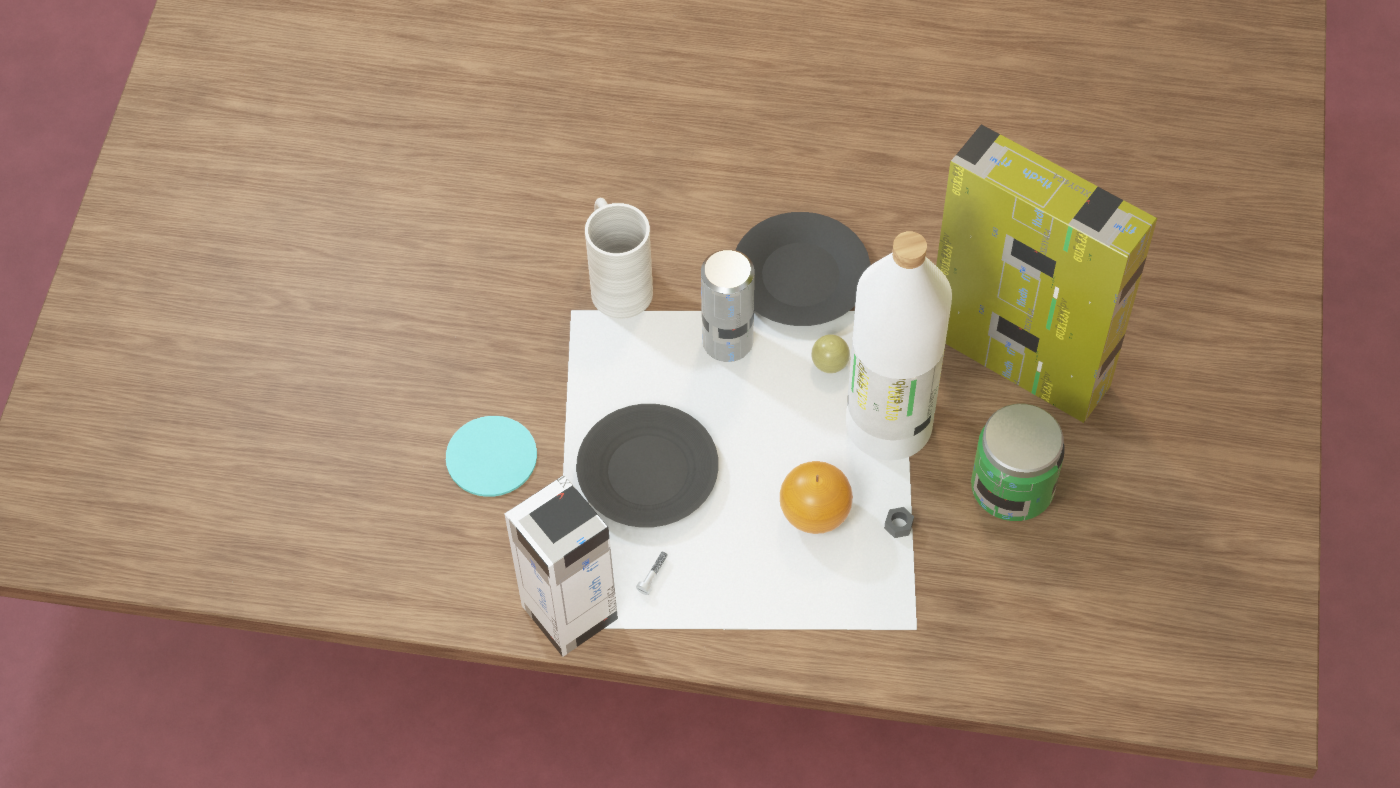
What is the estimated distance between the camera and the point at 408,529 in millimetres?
2173

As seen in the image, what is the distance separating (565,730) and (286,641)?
382 mm

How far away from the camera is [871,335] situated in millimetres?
2030

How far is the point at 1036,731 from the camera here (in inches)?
81.04

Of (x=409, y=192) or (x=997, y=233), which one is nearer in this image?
(x=997, y=233)

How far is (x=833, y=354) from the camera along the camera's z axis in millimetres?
2228

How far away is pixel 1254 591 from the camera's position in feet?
6.972

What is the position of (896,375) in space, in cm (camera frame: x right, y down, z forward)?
(18.5, -1.7, 206.8)

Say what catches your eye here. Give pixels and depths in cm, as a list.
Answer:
- coaster [491,456]: 221.0 cm
- plate [647,465]: 220.1 cm

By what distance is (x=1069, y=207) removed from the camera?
2.005m

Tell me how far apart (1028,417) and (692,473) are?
33.7 cm

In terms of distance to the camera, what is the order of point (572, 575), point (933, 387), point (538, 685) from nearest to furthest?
point (572, 575) → point (933, 387) → point (538, 685)

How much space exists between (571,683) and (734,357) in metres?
0.686

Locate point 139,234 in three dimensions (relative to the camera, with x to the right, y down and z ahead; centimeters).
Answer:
(-60.3, -17.1, 236.4)

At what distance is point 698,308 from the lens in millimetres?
2305

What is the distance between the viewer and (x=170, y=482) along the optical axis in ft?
7.231

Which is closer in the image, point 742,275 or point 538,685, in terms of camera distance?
point 742,275

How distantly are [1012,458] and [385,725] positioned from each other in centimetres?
101.7
